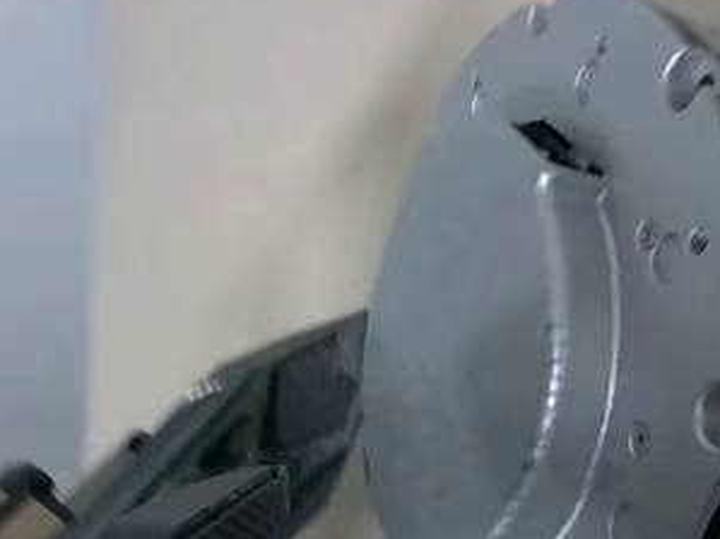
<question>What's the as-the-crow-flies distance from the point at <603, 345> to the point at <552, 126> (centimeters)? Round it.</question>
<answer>A string stretched from the point at <603, 345> to the point at <552, 126> would measure 3 centimeters.</answer>
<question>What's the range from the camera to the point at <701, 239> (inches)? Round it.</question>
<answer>The point at <701, 239> sits 3 inches from the camera.</answer>
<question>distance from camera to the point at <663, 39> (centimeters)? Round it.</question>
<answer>Relative to the camera, the point at <663, 39> sits at a depth of 9 centimeters.</answer>
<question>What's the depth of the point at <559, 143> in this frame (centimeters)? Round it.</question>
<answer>Looking through the camera, the point at <559, 143> is about 10 centimeters away.</answer>
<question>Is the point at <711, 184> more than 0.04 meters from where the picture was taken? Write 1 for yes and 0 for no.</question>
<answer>1</answer>
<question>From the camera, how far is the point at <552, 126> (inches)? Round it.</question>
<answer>The point at <552, 126> appears at a camera distance of 4 inches.</answer>
